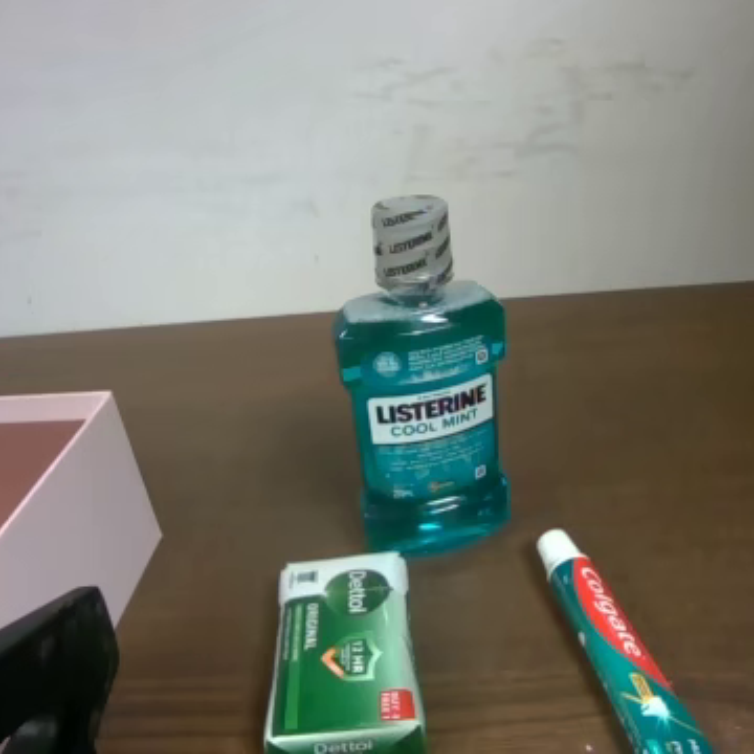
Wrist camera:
Camera's view: is rightward or leftward the way to push the bottle seen at column 417, row 334 so it ends up touching the toothpaste tube seen at column 608, row 631?
Answer:
rightward
If the toothpaste tube seen at column 608, row 631 were nudged slightly leftward in the image, would it get farther sideways from the bottle seen at column 417, row 334?
Answer:
no
